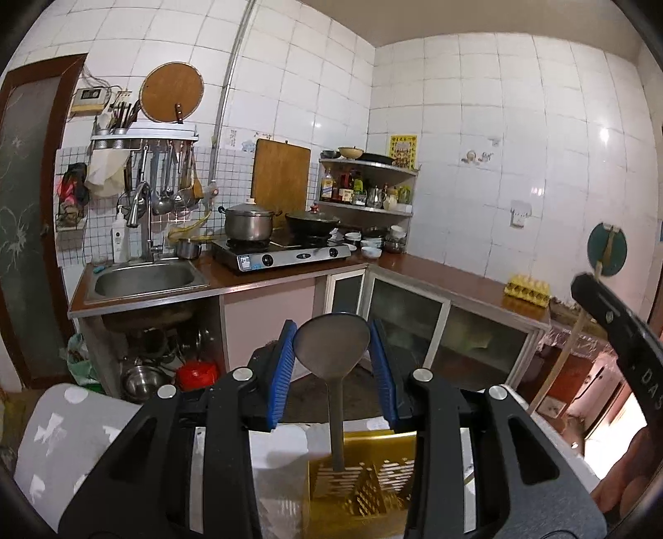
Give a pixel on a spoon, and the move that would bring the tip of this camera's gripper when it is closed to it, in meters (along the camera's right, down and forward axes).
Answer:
(332, 346), offset (0.001, 0.001, -0.023)

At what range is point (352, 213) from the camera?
2.045 m

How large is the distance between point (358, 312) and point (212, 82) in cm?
167.7

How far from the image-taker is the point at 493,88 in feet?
4.055

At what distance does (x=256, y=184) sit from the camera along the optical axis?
1475 mm

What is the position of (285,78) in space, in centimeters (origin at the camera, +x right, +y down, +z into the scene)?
(-31.1, -125.1, 138.1)

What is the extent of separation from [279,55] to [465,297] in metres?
1.867

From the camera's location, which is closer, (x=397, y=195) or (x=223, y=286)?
(x=223, y=286)

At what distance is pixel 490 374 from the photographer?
1072 mm

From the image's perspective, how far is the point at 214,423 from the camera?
0.170ft

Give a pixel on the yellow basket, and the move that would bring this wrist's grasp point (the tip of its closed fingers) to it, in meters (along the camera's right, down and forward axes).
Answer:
(365, 477), offset (0.040, 0.218, 0.093)

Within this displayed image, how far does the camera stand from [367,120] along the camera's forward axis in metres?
2.030

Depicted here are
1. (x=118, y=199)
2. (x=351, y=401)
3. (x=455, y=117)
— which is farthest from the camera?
(x=455, y=117)

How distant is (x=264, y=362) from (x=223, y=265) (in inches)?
45.84

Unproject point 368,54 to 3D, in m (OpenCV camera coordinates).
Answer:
(0.349, -1.974, 1.794)

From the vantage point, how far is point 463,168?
1.553m

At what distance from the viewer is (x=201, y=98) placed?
1055mm

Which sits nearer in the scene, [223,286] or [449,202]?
[223,286]

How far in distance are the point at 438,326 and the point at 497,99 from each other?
1613 millimetres
